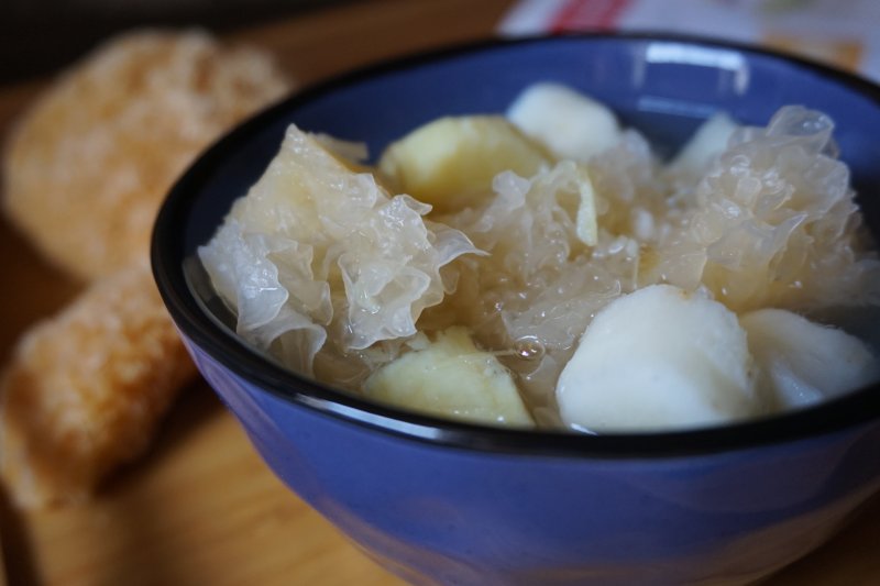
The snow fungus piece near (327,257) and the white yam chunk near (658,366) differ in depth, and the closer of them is the white yam chunk.
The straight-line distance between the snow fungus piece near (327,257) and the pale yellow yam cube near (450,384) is 3 centimetres.
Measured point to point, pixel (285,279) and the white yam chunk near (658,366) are 6 centimetres apart.
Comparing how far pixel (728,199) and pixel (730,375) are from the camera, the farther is pixel (728,199).
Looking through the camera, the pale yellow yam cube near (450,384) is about 22 centimetres away.
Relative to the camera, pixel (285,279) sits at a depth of 23 centimetres.
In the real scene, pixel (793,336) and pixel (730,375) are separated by 2 centimetres, point to point.
